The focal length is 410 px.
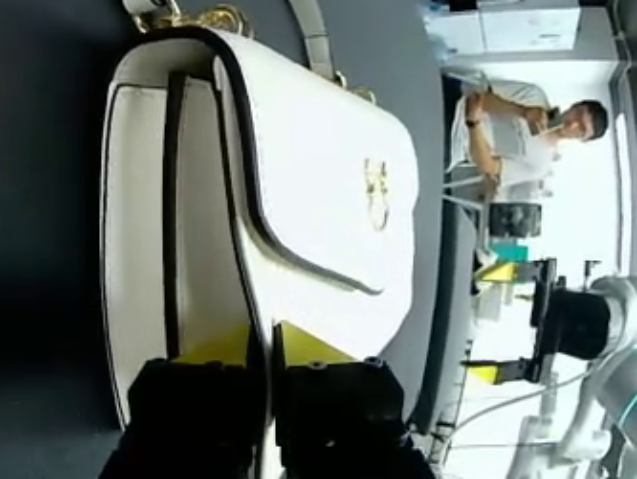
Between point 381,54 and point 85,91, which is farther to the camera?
point 381,54

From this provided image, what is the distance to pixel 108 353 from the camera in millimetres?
118

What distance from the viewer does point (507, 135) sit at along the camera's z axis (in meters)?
1.635

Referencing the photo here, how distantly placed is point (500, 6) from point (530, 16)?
39.4cm

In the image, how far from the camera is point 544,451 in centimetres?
129.0

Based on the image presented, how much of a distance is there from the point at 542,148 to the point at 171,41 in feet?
6.312

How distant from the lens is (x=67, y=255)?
4.15 inches

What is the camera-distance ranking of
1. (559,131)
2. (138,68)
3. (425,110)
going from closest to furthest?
(138,68) → (425,110) → (559,131)

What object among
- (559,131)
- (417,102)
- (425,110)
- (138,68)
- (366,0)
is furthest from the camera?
(559,131)

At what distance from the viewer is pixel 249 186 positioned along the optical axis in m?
0.089

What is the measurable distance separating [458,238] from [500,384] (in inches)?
31.62

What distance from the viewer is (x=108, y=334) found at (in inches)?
4.55

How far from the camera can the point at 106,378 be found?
0.395 ft

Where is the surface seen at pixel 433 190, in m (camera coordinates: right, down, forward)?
(0.197, -0.078, 0.669)

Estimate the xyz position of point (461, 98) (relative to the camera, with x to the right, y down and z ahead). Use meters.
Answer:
(0.634, -0.580, 1.597)

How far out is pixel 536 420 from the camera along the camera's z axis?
1.696 meters

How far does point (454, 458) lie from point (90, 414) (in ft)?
16.746

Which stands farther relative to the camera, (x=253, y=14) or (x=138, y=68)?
(x=253, y=14)

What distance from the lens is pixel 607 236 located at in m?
4.252

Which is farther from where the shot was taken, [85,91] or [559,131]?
[559,131]

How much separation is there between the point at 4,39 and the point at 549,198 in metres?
5.507

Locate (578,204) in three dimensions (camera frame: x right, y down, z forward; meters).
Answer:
(3.387, -0.320, 4.457)

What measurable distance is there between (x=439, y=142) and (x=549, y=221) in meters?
4.752
